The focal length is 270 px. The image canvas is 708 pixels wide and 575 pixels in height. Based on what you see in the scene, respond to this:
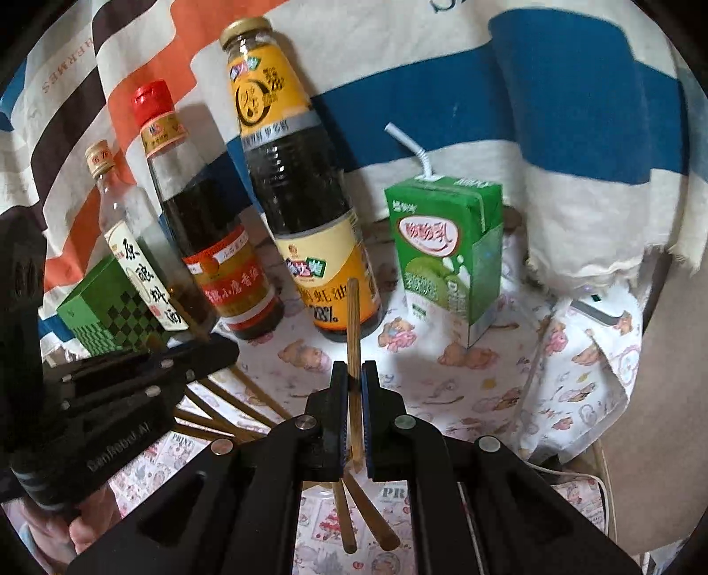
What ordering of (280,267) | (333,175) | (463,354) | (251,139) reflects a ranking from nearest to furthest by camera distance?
1. (251,139)
2. (333,175)
3. (463,354)
4. (280,267)

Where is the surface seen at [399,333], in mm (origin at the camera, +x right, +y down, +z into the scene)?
(36, 27, 209)

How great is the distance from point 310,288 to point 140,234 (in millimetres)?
188

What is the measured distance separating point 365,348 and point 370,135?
0.16 metres

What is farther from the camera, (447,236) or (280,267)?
(280,267)

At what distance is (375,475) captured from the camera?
6.5 cm

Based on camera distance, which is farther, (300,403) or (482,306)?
(300,403)

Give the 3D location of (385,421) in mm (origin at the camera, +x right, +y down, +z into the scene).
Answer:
(10, 40, 82)

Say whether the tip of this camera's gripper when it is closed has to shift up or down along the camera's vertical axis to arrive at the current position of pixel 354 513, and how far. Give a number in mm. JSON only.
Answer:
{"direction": "down", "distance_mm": 185}

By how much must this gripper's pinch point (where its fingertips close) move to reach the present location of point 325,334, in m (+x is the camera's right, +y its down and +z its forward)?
(-0.024, -0.007, 0.089)

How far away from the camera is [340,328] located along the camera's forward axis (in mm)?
205

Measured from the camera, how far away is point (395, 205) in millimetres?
161

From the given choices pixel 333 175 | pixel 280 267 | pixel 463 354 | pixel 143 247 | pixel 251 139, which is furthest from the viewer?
pixel 280 267

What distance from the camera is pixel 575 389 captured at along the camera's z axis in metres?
0.20

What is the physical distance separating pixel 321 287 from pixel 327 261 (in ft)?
0.07

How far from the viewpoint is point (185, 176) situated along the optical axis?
16.6 cm

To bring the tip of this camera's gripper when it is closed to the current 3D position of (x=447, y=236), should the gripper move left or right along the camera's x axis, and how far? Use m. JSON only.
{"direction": "right", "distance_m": 0.051}

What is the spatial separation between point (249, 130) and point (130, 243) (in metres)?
0.18

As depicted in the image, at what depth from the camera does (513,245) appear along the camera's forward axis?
21.9 centimetres

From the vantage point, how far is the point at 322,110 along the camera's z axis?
14.9 centimetres

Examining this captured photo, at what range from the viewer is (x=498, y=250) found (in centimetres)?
14.9

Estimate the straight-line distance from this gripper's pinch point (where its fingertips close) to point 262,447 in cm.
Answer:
6.7

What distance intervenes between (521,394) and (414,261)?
0.17 meters

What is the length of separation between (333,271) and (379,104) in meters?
0.12

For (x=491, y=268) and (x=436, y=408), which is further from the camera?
(x=436, y=408)

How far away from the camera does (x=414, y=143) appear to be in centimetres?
15.8

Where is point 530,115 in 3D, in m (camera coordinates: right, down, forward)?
(0.066, -0.069, 0.068)
